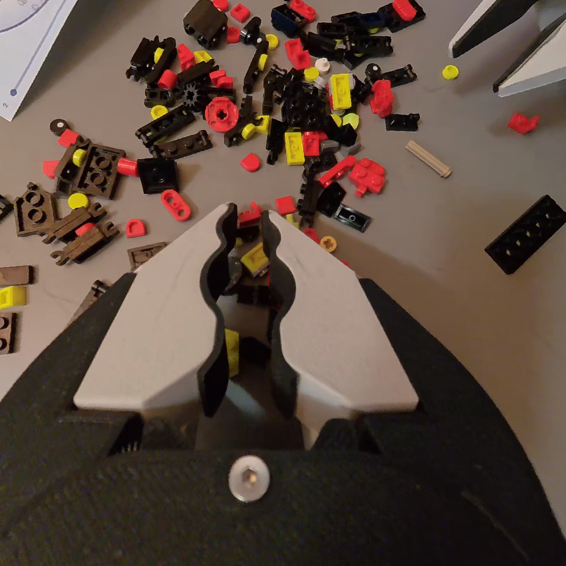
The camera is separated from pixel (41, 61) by 5.4 in.
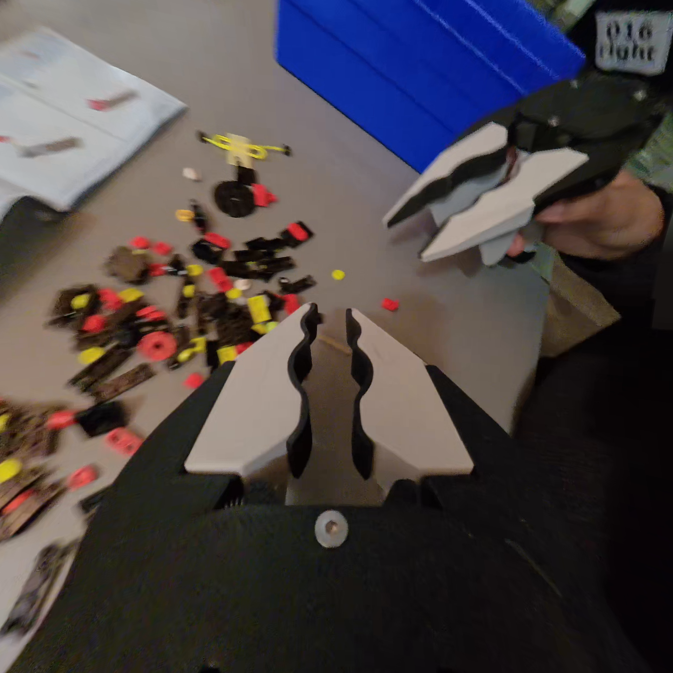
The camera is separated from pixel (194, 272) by 7.1 in.
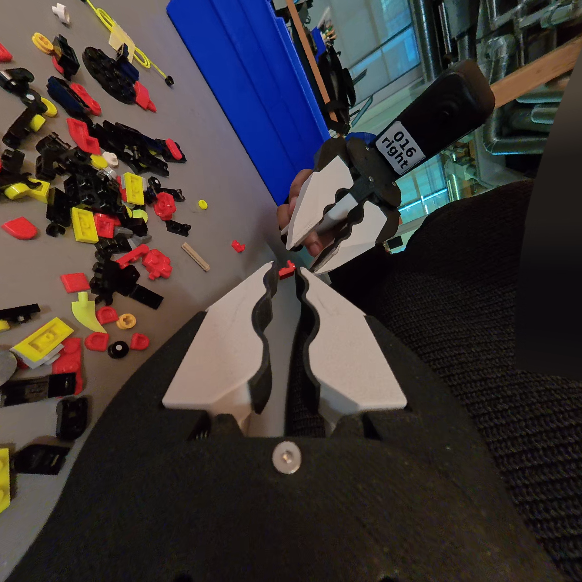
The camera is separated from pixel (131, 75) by 7.2 in.
